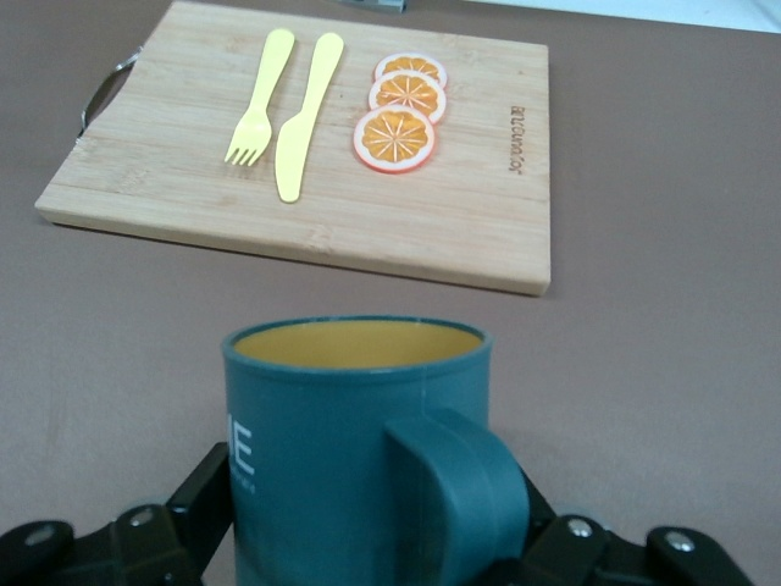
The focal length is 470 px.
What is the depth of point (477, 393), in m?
0.13
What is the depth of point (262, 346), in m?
0.15
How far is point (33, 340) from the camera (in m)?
0.27
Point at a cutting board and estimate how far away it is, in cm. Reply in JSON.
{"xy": [465, 220], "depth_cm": 30.1}
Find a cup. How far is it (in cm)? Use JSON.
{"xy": [372, 476], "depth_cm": 10.5}
